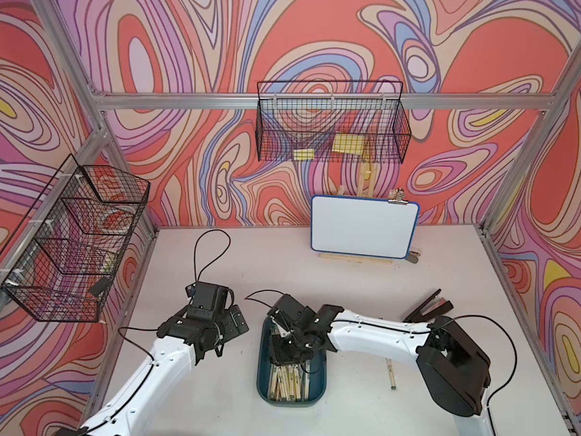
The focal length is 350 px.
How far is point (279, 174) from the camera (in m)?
1.11
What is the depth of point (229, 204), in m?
1.20
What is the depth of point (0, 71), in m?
0.65
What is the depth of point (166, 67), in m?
0.87
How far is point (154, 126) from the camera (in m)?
0.98
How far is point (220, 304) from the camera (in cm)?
67.8
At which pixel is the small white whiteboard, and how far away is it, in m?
(370, 226), 0.999 m
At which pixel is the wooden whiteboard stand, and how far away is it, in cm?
(366, 180), 93.6 cm
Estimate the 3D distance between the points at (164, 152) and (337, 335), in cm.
77.8
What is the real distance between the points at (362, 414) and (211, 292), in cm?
47.6
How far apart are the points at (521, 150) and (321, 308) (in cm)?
80.9
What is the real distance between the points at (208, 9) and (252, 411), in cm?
92.6
